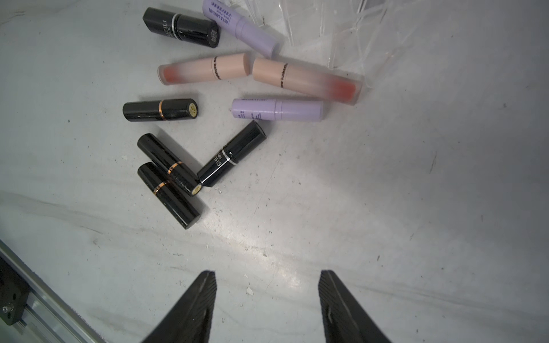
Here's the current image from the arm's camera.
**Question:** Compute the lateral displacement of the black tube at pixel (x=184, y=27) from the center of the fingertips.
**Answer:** Something like 8.0 cm left.

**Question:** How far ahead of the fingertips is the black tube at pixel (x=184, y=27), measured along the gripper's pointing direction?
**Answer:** The black tube at pixel (x=184, y=27): 15.6 cm.

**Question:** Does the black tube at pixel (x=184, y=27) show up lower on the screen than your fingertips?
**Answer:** No.

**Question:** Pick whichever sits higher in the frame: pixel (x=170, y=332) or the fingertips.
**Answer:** In the frame, the fingertips appear higher than pixel (x=170, y=332).

